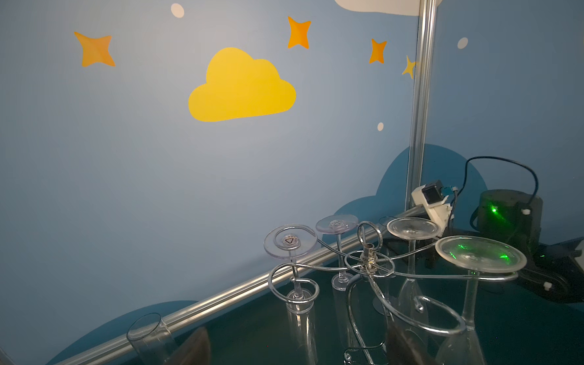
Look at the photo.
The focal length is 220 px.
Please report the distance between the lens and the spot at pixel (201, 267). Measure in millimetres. 556mm
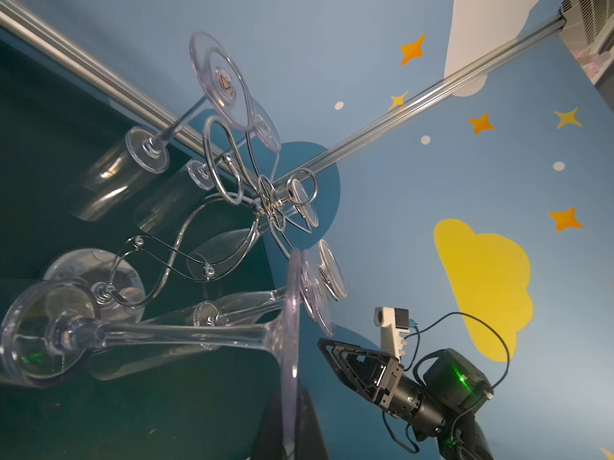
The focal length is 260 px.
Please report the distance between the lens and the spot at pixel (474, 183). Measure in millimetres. 742mm
